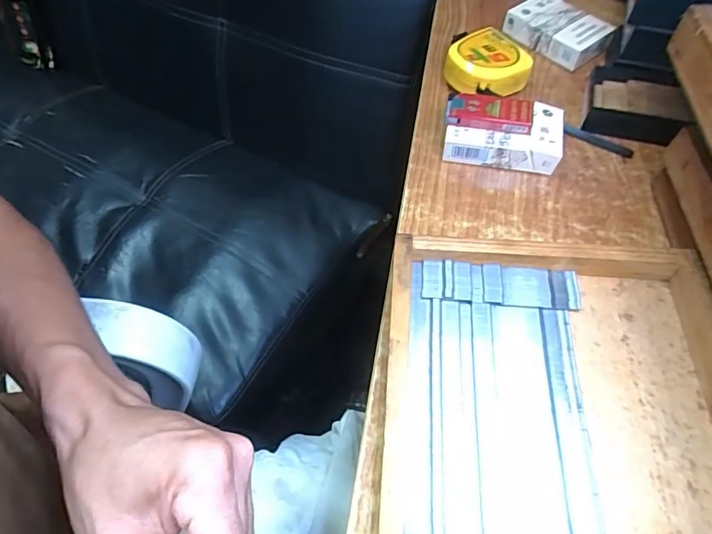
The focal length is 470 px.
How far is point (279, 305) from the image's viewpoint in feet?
2.43

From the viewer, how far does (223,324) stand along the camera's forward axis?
2.376 feet

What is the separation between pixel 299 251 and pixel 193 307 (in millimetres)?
189

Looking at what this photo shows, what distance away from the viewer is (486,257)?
1.046ft

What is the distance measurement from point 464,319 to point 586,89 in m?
0.27

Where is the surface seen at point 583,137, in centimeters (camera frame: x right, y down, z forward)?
(19.6, -11.2, 40.7)

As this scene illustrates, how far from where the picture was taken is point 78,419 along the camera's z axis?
0.25 m

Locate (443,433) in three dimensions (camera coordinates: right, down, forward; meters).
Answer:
(0.050, 0.095, 0.270)

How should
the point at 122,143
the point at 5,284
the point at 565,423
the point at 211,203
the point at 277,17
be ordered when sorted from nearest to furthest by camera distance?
the point at 565,423
the point at 5,284
the point at 277,17
the point at 211,203
the point at 122,143

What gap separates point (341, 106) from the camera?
0.79m

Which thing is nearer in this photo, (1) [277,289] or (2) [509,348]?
(2) [509,348]

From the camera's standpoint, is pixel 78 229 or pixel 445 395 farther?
pixel 78 229

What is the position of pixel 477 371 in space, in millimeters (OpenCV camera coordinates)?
(75, 64, 291)

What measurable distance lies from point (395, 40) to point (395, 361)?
1.816 feet

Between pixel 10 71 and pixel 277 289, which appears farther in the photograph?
pixel 10 71

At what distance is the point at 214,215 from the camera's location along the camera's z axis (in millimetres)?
803

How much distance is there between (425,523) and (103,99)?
1.10 meters

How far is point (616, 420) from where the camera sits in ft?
0.90

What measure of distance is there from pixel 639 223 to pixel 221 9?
2.441 ft

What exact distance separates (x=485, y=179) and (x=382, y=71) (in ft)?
1.35

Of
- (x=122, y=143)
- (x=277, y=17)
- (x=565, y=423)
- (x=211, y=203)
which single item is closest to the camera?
(x=565, y=423)

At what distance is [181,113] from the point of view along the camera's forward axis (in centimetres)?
98.0

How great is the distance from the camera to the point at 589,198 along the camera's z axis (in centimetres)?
37.1
